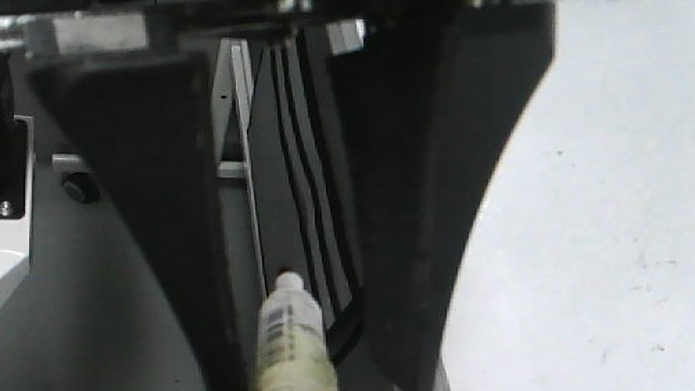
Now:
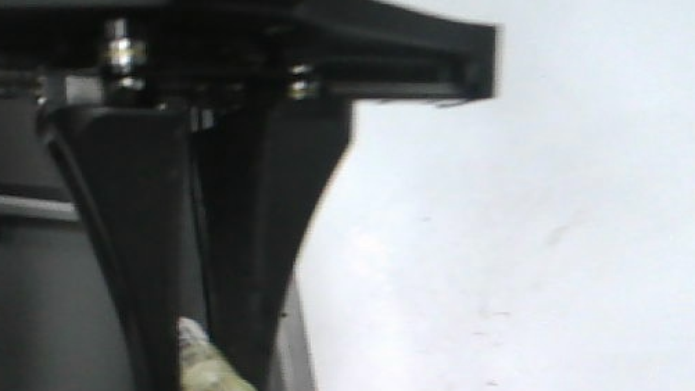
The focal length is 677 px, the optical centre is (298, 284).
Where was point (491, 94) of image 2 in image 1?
moved
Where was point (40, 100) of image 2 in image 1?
moved
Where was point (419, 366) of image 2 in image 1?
[564, 329]
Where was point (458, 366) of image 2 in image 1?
[613, 328]
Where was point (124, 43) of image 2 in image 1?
moved
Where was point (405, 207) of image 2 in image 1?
[538, 138]
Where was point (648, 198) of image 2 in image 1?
out of view
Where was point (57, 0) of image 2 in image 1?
moved
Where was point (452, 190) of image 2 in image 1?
[597, 114]
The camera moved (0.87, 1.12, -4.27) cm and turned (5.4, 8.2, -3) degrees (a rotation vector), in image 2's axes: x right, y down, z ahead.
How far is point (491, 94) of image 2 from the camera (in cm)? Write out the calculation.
Same point in image 1: it moved, so can't triangulate
Depth by eye: about 16.7 cm
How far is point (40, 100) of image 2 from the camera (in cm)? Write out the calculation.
Same point in image 1: it moved, so can't triangulate
Depth by eye: about 13.1 cm
